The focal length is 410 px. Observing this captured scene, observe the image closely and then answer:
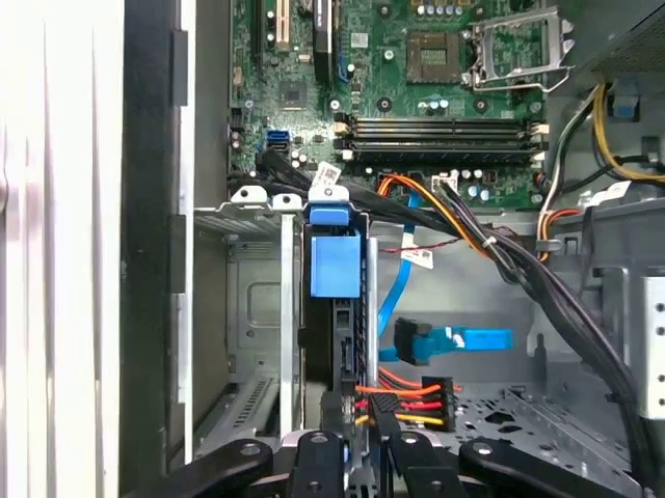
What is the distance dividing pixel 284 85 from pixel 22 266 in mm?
263

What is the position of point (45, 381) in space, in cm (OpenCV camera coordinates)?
(-23.6, 10.6, 33.8)

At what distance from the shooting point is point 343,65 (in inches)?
12.68

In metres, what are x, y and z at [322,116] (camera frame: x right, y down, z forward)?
(-0.006, -0.107, 0.323)

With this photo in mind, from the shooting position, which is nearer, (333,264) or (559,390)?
(333,264)

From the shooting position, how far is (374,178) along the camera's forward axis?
31.9 centimetres

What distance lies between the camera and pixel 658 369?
0.17 metres

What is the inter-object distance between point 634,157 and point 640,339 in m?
0.22

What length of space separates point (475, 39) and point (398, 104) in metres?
0.08

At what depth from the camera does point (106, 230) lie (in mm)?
341

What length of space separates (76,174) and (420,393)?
1.059 ft

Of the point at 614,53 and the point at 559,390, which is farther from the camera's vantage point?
the point at 559,390

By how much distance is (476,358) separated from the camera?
1.100 ft

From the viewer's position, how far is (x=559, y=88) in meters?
0.32

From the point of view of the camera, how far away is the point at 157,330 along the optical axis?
0.529 feet

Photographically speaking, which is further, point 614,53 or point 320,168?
point 614,53

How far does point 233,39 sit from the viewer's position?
0.32 meters

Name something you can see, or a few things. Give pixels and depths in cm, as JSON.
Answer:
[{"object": "disk", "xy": [336, 273], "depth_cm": 17.8}]
